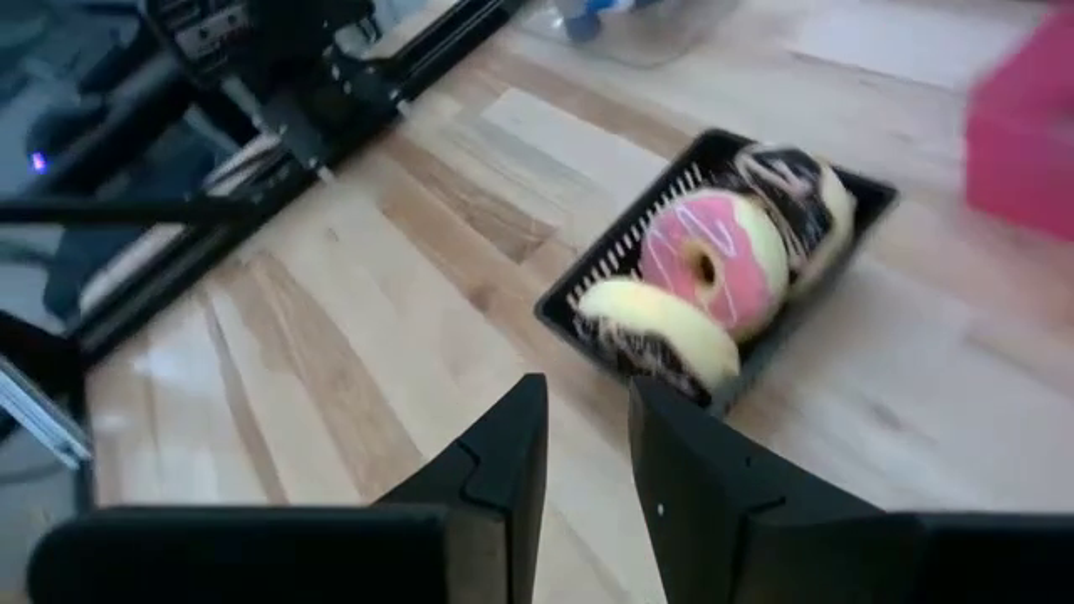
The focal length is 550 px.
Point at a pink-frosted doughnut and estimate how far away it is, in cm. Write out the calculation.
Position in the image: (714, 252)
Edges: (658, 215), (783, 296)
Apparent size = sqrt((783 - 658)**2 + (296 - 215)**2) = 149 px
True size ~ 7.6 cm
Distance from the camera = focal length * true size / apparent size = 550 * 7.6 / 149 = 28.1 cm
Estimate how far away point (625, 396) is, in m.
0.313
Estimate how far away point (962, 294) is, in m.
0.274
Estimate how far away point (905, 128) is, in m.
0.339
